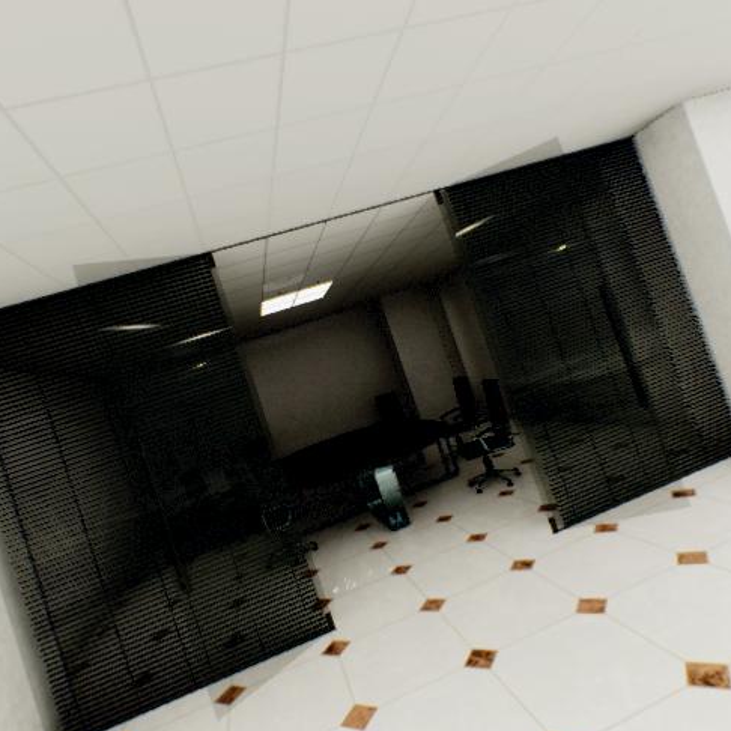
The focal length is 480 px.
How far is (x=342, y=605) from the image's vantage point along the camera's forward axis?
395 centimetres

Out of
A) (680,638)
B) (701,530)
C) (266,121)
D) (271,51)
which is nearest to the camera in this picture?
(271,51)

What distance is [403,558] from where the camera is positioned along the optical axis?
4.48 metres

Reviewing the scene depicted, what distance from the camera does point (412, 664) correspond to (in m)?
2.94

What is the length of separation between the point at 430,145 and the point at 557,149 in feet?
5.36

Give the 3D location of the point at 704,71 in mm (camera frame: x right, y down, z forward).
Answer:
(2393, -2097, 3596)

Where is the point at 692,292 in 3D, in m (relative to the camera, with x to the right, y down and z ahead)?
(2.93, -0.66, 4.57)

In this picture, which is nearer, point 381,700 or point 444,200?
point 381,700

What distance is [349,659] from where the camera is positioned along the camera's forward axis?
3.17m

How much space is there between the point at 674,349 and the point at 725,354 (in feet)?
1.62

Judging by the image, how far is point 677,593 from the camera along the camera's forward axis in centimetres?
289

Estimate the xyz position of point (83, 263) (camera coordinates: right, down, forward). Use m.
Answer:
(-1.84, -0.66, 3.00)

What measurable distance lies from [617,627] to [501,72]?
9.93ft

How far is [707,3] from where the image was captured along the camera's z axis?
103 inches

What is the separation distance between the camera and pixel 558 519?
431 cm

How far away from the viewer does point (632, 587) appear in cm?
306

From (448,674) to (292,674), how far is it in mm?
1095

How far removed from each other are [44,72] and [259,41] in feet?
2.36

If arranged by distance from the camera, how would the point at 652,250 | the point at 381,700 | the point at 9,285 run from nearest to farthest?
the point at 381,700, the point at 9,285, the point at 652,250

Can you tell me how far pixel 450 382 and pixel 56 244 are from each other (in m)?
8.11

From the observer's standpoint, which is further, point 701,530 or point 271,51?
point 701,530

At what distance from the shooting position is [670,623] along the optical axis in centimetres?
266

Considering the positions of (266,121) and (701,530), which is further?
(701,530)
